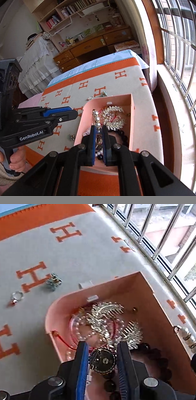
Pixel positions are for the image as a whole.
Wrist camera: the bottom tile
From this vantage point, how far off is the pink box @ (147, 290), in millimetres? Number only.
220
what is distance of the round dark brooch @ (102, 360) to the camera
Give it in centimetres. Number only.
12.3
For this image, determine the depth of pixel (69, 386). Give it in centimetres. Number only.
7.9
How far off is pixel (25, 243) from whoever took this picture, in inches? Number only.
11.4
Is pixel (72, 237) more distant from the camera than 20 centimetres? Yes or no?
Yes
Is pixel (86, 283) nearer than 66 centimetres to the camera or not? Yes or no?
Yes
